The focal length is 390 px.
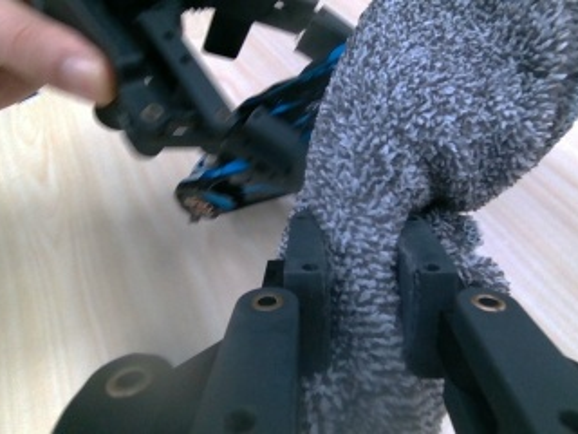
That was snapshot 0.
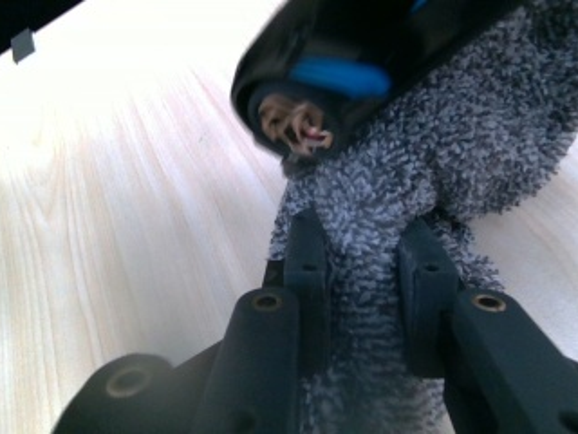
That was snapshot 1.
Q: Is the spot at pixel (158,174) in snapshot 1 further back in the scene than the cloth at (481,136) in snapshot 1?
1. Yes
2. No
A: 1. Yes
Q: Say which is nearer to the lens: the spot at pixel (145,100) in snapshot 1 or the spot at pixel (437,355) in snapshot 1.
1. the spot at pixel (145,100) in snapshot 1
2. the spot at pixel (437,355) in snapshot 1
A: 2. the spot at pixel (437,355) in snapshot 1
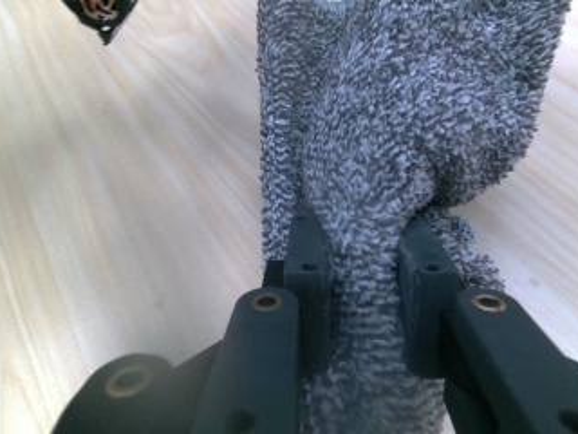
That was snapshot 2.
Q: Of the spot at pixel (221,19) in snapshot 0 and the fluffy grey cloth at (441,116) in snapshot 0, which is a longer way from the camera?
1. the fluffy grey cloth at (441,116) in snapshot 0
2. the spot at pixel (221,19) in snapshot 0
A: 2. the spot at pixel (221,19) in snapshot 0
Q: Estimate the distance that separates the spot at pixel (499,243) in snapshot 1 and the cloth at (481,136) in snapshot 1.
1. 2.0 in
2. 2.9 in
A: 2. 2.9 in
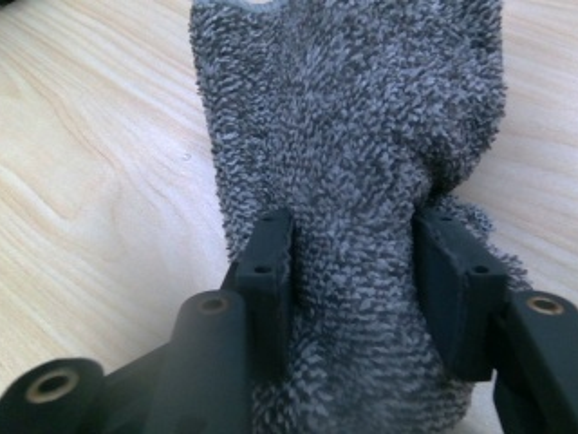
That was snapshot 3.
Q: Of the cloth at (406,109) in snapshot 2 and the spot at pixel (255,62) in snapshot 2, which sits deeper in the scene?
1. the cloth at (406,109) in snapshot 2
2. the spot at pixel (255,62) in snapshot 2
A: 2. the spot at pixel (255,62) in snapshot 2
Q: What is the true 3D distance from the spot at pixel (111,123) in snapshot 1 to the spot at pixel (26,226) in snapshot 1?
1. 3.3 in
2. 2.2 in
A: 1. 3.3 in
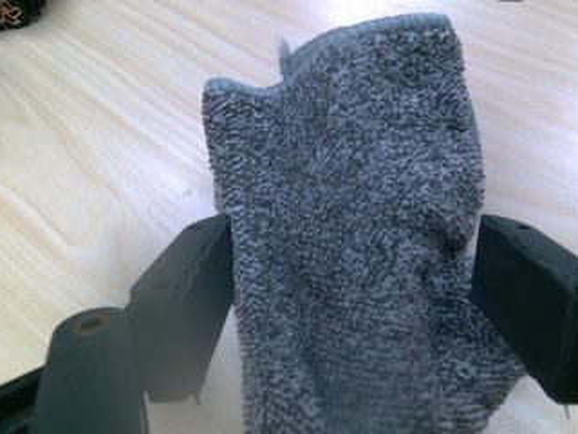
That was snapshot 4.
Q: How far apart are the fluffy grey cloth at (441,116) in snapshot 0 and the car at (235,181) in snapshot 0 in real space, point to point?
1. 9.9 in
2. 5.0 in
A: 2. 5.0 in
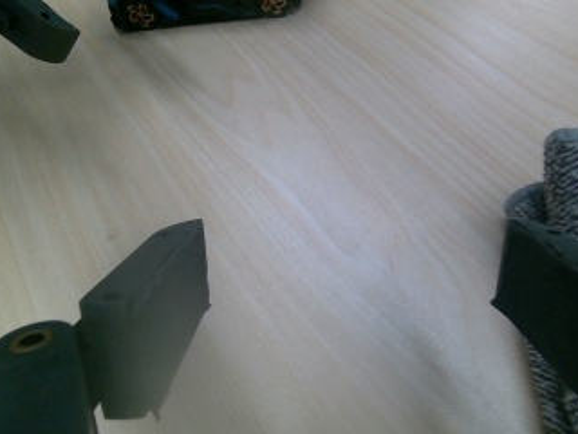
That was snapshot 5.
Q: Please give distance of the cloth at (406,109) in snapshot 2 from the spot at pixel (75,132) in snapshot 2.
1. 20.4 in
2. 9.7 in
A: 2. 9.7 in
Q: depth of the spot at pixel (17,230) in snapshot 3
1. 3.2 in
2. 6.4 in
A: 2. 6.4 in
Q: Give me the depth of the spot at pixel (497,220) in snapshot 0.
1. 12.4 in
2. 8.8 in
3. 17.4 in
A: 2. 8.8 in
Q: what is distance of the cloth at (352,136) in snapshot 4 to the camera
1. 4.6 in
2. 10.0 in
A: 1. 4.6 in
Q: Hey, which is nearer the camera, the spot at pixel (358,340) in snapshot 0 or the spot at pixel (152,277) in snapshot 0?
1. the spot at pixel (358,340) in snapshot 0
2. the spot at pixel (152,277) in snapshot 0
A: 1. the spot at pixel (358,340) in snapshot 0
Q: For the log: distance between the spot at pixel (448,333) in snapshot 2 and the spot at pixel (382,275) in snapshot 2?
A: 0.7 in
